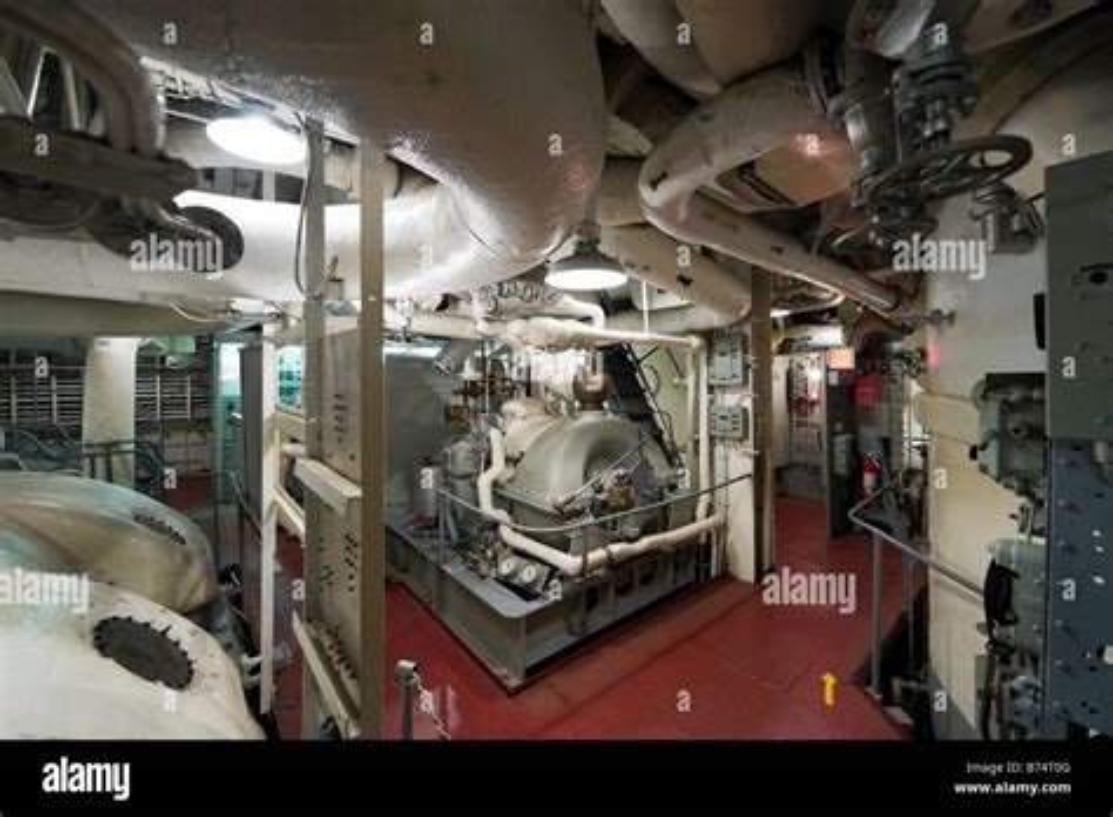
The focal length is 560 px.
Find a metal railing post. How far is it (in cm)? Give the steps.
Location: (877, 623)
Edge pixels: (877, 536), (877, 696)
Span in the image = 696 − 536 = 160 px
Actual span ≈ 92.2 cm
Depth = focal length × actual span ÷ span in the image = 560 × 92.2 ÷ 160 = 322.7 cm
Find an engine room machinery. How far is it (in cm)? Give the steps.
Location: (538, 508)
Edge pixels: (388, 376), (649, 604)
Span in the image = √((649 − 388)² + (604 − 376)²) = 347 px
Actual span ≈ 276.9 cm
Depth = focal length × actual span ÷ span in the image = 560 × 276.9 ÷ 347 = 446.9 cm
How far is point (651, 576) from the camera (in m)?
4.714
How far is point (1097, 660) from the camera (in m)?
1.608
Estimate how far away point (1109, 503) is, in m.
1.591
